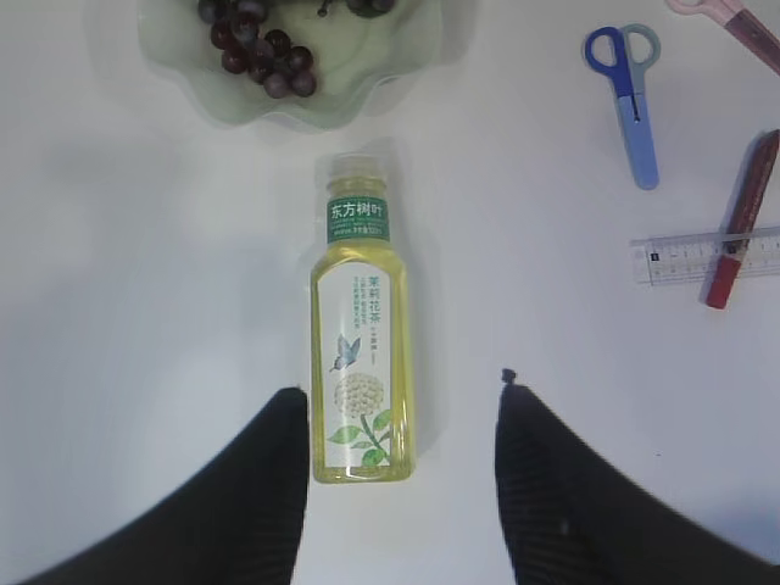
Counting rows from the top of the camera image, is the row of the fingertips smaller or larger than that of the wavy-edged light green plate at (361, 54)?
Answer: Larger
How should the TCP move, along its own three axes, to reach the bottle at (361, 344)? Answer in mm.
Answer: left: 21, down: 94, forward: 215
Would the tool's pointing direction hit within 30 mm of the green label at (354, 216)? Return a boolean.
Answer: False
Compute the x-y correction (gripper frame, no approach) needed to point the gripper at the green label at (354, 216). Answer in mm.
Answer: left: 28, down: 30
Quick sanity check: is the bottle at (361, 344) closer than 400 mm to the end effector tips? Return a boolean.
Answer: True
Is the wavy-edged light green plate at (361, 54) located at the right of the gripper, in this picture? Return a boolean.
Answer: False
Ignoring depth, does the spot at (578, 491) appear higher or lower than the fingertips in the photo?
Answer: Lower
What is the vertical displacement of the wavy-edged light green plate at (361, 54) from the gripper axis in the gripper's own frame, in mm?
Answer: up: 64
